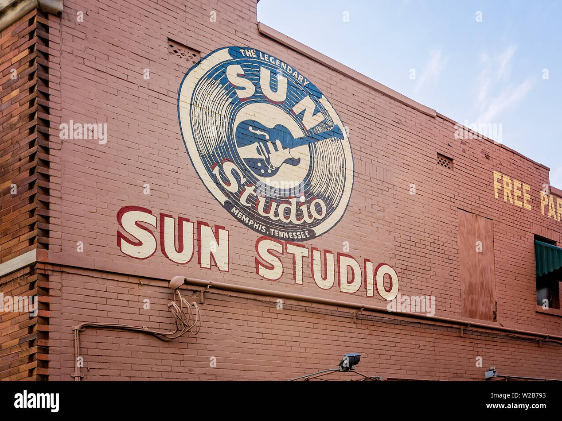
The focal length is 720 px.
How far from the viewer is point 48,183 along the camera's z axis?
936 cm

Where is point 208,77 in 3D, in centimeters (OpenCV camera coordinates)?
(-118, -216, 1165)

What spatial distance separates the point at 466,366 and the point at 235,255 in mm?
6002

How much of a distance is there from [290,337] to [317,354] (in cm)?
66

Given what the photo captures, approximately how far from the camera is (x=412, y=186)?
1452 centimetres

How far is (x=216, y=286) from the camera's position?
10702mm

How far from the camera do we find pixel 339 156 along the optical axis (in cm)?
1328

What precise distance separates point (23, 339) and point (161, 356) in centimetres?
192

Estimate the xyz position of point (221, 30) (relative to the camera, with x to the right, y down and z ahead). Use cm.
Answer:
(-99, -300, 1199)

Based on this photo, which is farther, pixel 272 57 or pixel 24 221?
pixel 272 57

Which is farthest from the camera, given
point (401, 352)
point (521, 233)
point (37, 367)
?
point (521, 233)

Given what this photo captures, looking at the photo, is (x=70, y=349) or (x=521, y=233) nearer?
(x=70, y=349)

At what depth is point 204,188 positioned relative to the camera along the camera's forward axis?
11.1 meters

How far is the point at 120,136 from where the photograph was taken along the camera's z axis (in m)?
10.3

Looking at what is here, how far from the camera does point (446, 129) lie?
51.7 ft

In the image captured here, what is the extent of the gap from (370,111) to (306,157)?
7.07 feet

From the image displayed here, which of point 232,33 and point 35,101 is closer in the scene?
point 35,101

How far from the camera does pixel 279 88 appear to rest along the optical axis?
12.7 m

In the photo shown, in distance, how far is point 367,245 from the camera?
13283 millimetres

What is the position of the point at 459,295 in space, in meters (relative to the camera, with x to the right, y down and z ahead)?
(3.68, 1.74, 14.80)

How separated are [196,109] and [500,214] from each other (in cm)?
831

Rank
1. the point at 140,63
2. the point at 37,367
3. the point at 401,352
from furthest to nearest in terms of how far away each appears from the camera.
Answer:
the point at 401,352, the point at 140,63, the point at 37,367

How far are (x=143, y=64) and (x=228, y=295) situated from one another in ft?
12.3
